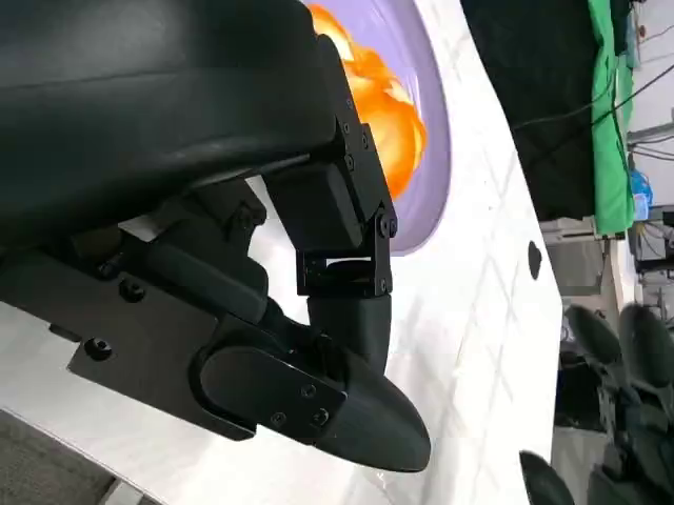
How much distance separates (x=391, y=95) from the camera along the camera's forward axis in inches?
8.60

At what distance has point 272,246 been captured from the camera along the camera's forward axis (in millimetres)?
205

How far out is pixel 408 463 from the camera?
3.99 inches

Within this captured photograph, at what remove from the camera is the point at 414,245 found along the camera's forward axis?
0.26 m

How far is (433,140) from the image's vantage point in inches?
12.47

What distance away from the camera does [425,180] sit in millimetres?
304

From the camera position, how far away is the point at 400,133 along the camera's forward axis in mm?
229

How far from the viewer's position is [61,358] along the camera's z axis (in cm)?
13.1
